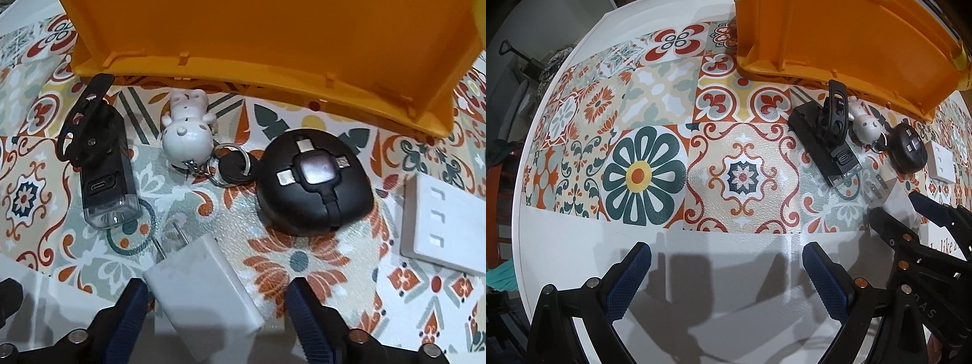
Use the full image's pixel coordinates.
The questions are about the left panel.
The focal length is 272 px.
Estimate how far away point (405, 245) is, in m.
0.121
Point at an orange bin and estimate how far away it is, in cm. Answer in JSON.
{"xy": [269, 8], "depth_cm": 10.6}
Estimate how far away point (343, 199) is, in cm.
11.2
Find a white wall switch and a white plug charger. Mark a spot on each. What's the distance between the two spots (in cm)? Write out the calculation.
White wall switch: pixel (447, 224), depth ~ 11.1 cm
White plug charger: pixel (205, 297), depth ~ 10.8 cm
Offset in the image plane ~ 13.7 cm
Depth offset = 11.1 - 10.8 = 0.3 cm
Distance = sqrt(offset in the image plane**2 + depth offset**2) = sqrt(13.7**2 + 0.3**2) = 13.7 cm
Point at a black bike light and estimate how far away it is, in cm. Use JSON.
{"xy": [105, 170], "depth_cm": 13.2}
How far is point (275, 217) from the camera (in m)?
0.124
